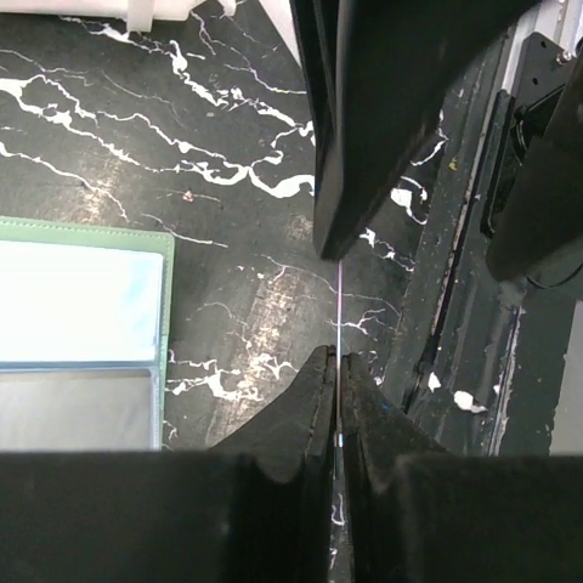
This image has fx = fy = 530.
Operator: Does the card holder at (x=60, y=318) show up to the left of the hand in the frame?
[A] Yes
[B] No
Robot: [A]
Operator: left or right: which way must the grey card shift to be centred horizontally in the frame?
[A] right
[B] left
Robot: [A]
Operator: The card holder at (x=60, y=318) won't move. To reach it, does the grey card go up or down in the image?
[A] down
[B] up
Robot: [B]
